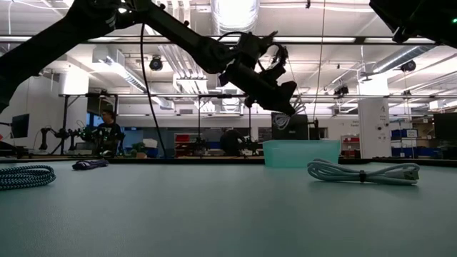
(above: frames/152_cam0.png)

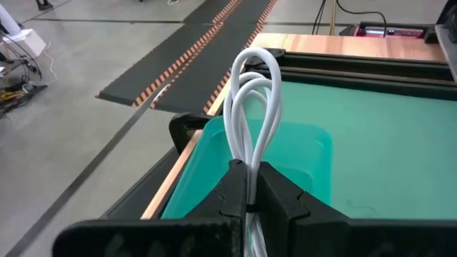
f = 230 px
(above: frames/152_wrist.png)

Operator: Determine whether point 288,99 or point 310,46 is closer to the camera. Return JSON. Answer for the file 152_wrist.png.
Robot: {"value": "point 288,99"}
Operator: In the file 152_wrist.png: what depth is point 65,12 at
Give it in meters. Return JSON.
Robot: {"value_m": 3.76}
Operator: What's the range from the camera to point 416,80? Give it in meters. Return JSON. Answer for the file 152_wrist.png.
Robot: {"value_m": 0.32}
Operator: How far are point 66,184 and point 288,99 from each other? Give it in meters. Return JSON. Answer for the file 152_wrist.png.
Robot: {"value_m": 1.56}
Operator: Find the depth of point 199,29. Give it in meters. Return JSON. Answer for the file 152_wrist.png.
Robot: {"value_m": 2.62}
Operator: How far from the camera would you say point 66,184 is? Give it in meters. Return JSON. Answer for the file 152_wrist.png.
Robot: {"value_m": 1.40}
